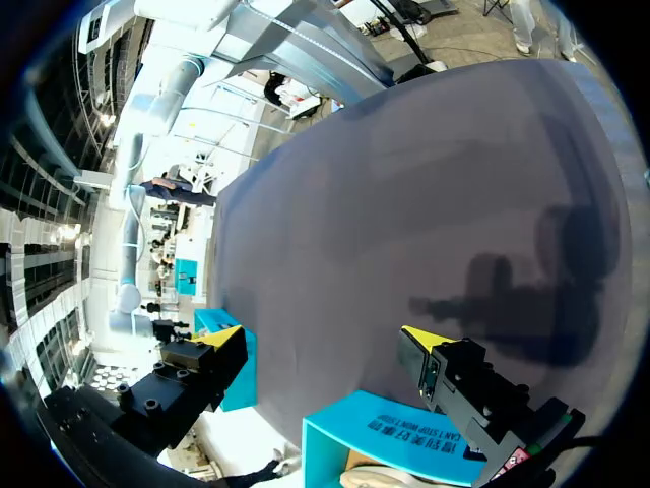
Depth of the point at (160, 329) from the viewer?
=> 58.4 cm
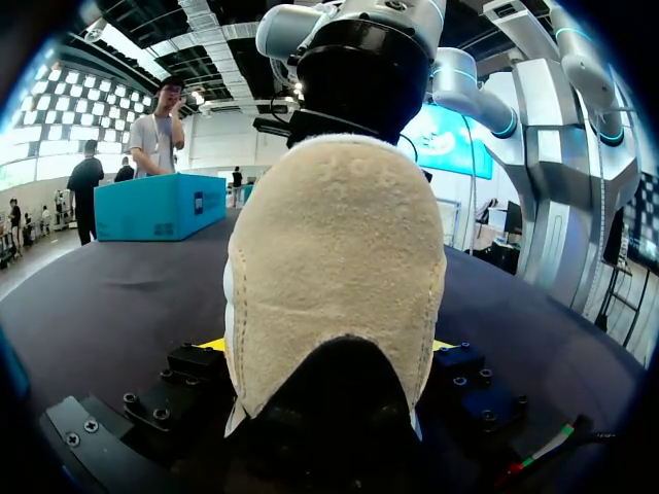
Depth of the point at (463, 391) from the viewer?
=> 4.8 cm
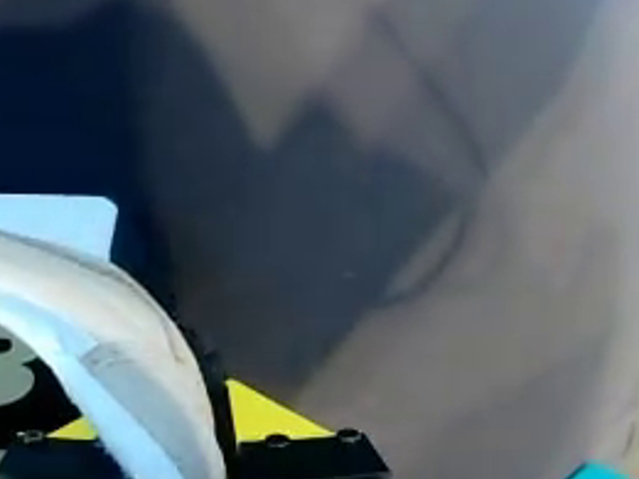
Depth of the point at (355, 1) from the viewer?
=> 19.8 cm
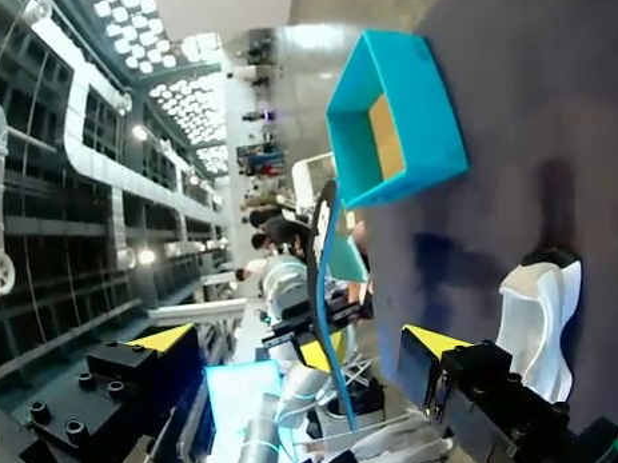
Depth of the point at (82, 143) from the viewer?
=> 411.2 cm
